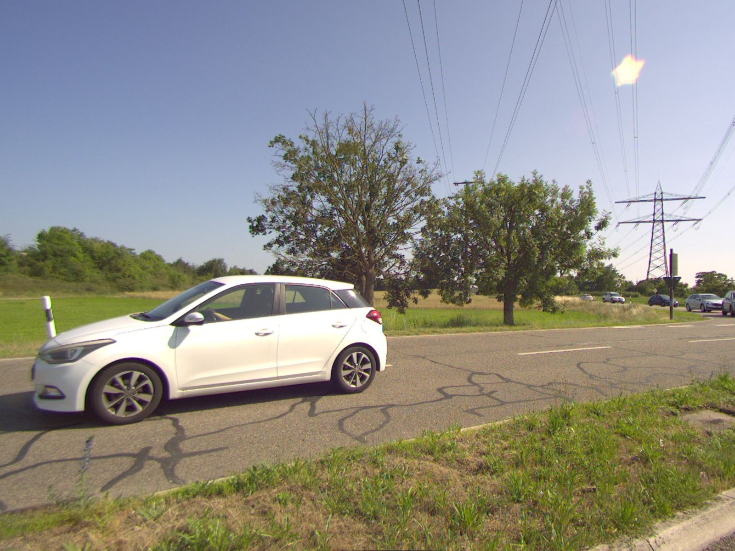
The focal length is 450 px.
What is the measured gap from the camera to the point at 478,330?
12.6m

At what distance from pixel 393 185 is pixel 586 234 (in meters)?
8.16

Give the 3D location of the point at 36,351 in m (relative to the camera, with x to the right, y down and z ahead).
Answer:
(-5.99, 1.32, 8.62)

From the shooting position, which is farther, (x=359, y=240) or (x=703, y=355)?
(x=359, y=240)

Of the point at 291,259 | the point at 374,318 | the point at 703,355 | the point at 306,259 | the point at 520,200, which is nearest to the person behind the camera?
the point at 374,318

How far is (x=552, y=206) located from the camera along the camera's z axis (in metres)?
16.2

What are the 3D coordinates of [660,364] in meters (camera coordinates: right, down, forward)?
(5.17, 1.50, 7.65)

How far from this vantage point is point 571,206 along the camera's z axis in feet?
53.1

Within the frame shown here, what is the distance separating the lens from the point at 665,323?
53.3ft

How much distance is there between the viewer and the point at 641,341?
1074cm

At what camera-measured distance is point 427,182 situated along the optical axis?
1615 centimetres

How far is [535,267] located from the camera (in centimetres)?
1649

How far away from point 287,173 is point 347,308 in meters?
8.48

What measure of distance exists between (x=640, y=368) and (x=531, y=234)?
29.2ft

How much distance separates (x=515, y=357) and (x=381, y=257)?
25.3 feet

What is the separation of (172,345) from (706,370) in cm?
795

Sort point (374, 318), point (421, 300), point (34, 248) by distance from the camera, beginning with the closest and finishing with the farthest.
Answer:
point (374, 318) < point (421, 300) < point (34, 248)

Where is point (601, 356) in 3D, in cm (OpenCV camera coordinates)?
(455, 151, 851)

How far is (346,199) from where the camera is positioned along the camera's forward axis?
15010mm

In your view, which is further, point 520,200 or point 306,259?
point 520,200

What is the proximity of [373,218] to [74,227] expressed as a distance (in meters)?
75.6

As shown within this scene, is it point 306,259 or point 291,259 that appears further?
point 291,259

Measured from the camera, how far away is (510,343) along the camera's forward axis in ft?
33.6
